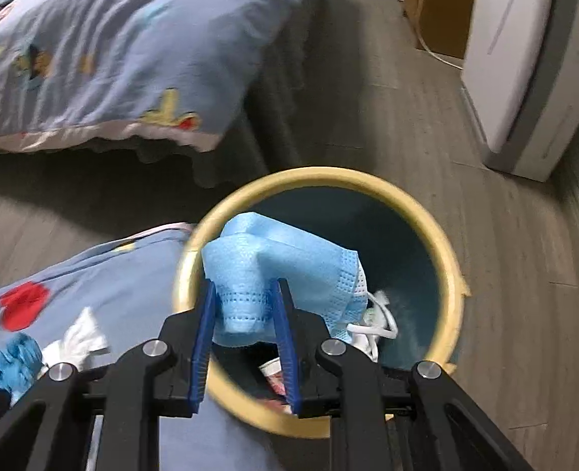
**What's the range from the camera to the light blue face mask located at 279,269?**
12.6 centimetres

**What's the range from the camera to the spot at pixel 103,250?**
31.4 centimetres

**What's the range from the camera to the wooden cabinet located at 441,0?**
79.3 centimetres

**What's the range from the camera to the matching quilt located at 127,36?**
27.7 centimetres

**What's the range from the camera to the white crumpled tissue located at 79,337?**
25.5 centimetres

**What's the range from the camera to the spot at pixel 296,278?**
13.0 centimetres

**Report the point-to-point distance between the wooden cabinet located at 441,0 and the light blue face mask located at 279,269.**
122.8 centimetres

